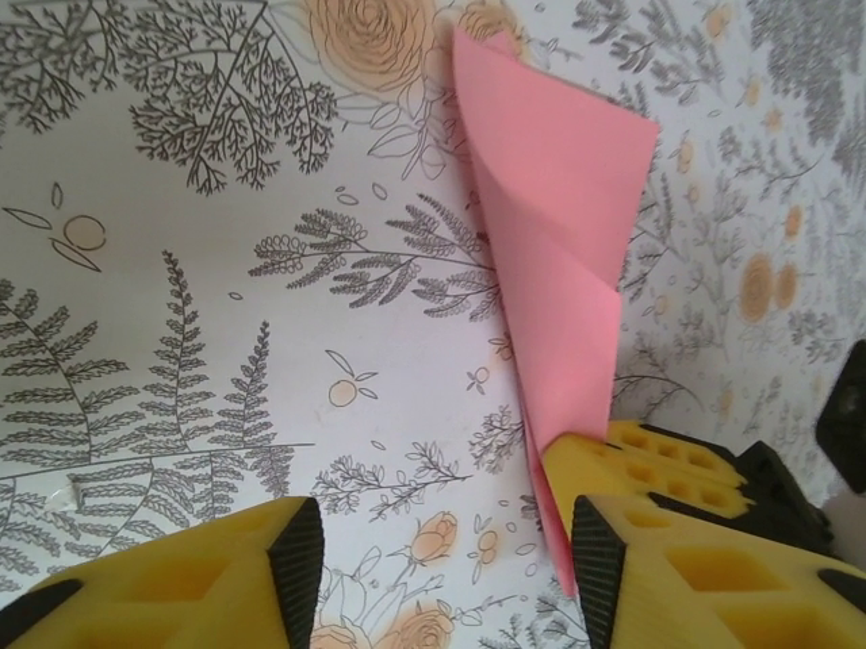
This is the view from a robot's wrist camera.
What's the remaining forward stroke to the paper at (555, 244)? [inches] 3.9 inches
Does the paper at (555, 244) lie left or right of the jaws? right
